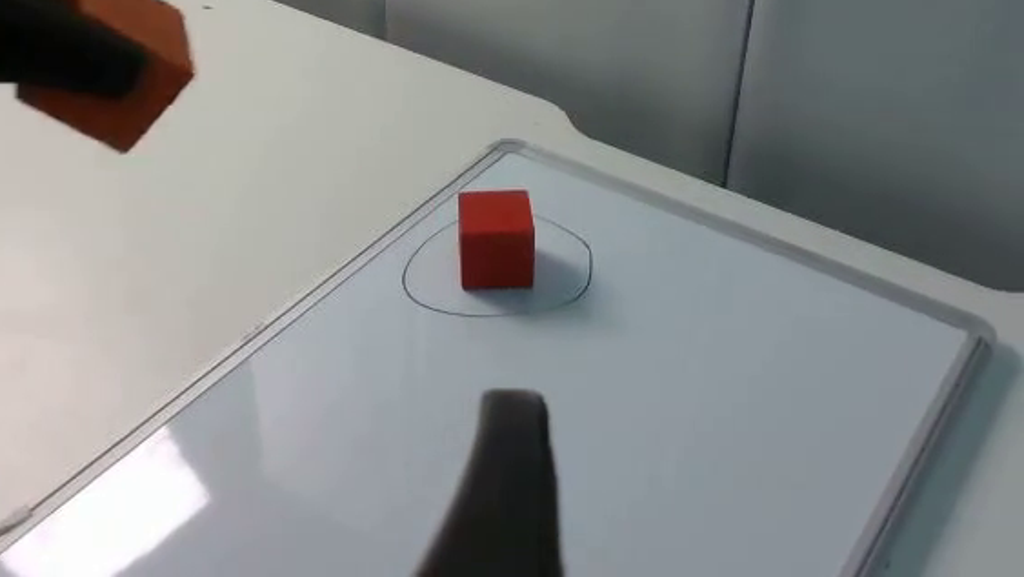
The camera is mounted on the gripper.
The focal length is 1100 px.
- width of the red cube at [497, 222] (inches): 1.9
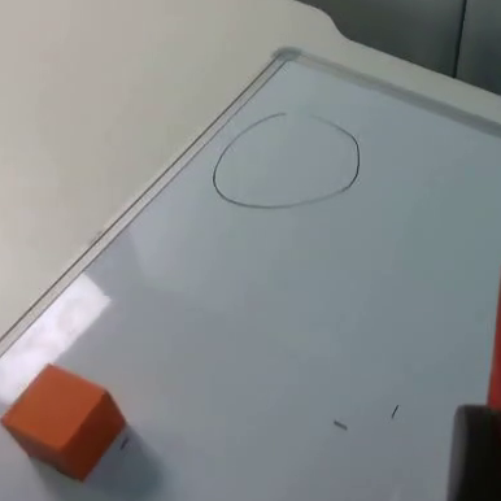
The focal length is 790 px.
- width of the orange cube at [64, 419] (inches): 2.6
